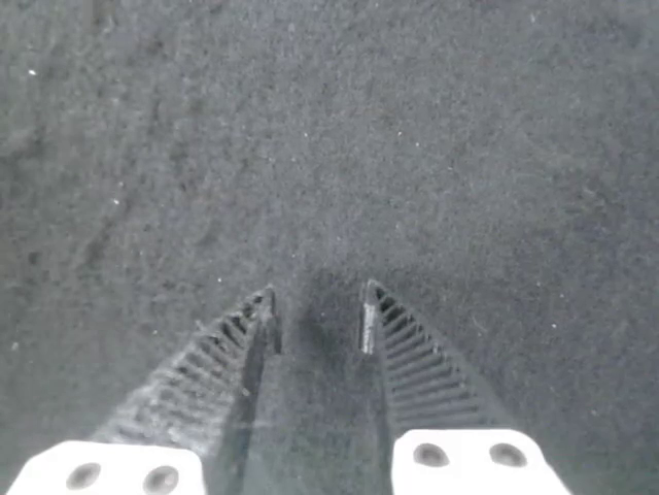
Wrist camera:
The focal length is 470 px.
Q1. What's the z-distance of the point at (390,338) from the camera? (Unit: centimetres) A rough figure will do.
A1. 11 centimetres

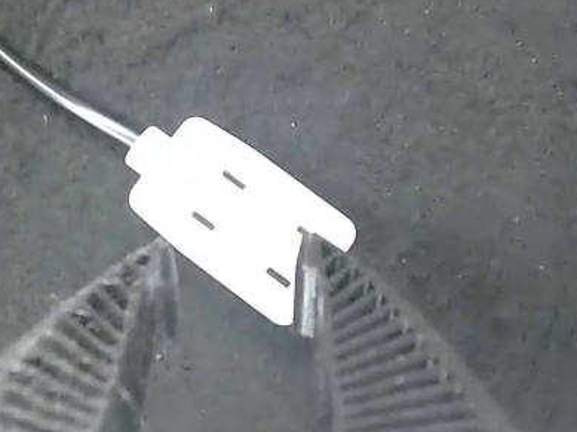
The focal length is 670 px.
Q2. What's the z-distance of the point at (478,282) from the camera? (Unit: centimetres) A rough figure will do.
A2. 18 centimetres

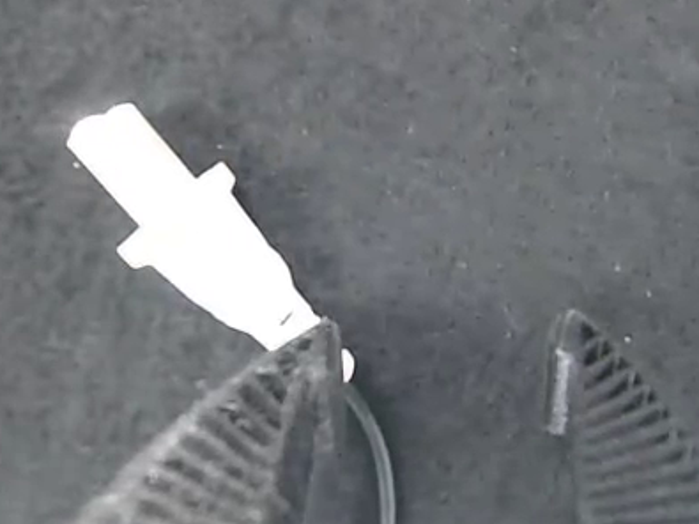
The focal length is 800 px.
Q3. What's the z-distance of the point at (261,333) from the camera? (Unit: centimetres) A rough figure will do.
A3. 13 centimetres

